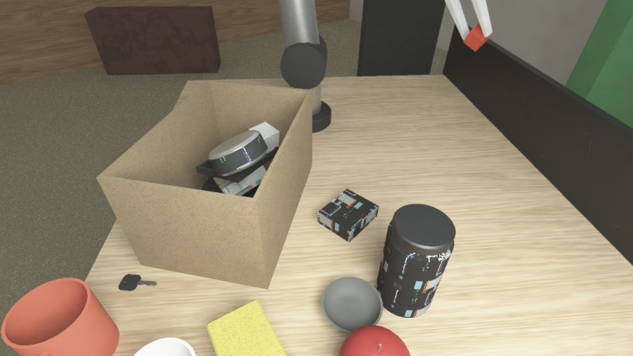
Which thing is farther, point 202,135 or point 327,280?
point 202,135

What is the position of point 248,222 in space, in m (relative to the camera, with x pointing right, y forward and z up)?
(-0.080, 0.397, -0.053)

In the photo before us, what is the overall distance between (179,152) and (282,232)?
0.721 feet

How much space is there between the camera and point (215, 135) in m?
0.682

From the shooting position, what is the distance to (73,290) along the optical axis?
398 mm

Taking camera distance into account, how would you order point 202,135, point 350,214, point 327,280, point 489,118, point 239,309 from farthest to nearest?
point 489,118
point 202,135
point 350,214
point 327,280
point 239,309

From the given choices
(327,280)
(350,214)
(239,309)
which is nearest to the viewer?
(239,309)

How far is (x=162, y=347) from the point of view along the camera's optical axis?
35.0 centimetres

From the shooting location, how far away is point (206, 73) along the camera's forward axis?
269.1 centimetres

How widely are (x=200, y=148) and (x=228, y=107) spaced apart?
99 mm

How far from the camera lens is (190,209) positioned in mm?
403

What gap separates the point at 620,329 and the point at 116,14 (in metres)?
2.968

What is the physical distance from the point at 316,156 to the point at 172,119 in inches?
12.28

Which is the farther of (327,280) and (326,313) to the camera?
(327,280)

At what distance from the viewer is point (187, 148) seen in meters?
0.583

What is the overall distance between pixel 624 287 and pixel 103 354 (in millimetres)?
704

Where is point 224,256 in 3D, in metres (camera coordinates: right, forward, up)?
(-0.123, 0.450, -0.105)

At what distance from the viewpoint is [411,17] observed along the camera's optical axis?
1892mm

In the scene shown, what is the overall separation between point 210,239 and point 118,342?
166 millimetres

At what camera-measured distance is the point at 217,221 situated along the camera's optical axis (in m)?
0.407

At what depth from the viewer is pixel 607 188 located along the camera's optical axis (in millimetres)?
555

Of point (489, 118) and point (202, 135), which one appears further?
point (489, 118)

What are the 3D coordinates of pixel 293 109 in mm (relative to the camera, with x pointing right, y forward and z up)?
(-43, 628, 127)
